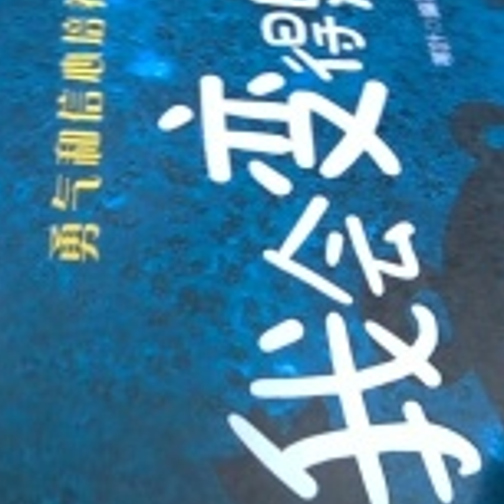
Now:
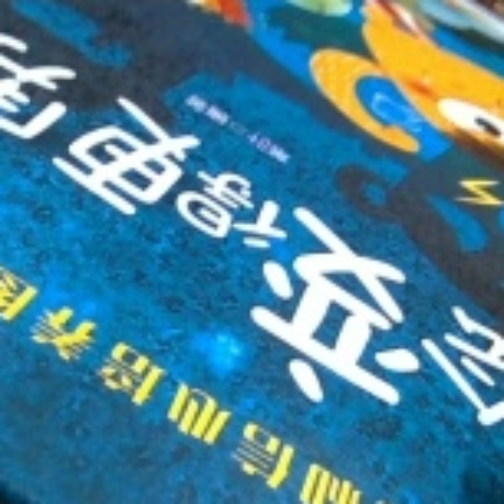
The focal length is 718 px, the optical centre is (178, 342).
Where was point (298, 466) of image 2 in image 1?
moved
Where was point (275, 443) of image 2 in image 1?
moved
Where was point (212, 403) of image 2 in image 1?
moved
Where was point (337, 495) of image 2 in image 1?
moved
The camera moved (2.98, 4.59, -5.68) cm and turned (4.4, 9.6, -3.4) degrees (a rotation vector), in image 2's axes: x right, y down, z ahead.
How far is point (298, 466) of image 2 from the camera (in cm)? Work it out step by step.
In image 1: it moved, so can't triangulate
Depth by eye ≈ 8.7 cm
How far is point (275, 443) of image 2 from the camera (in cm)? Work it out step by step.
In image 1: it moved, so can't triangulate
Depth by eye ≈ 8.8 cm
